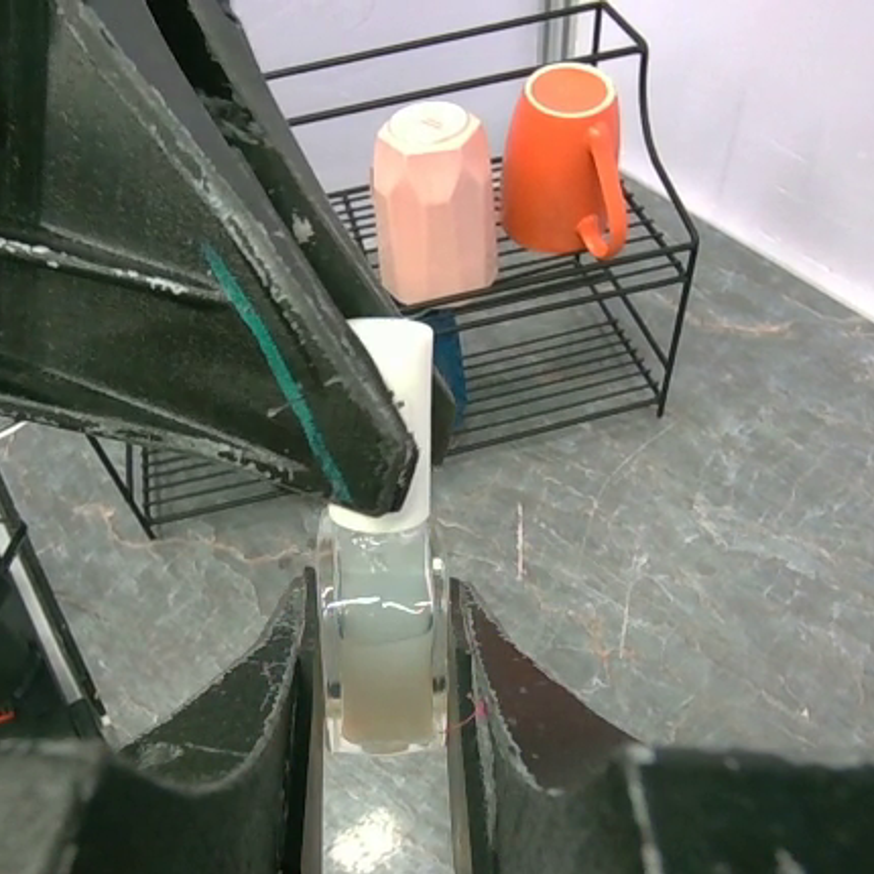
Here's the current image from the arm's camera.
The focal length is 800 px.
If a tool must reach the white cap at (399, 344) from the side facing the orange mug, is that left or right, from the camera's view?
Right.
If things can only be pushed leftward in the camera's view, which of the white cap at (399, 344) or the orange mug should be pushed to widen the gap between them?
The white cap.
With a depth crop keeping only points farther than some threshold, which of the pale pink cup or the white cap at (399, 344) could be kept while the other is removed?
The pale pink cup.
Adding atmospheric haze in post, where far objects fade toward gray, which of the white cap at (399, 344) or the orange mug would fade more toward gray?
The orange mug.
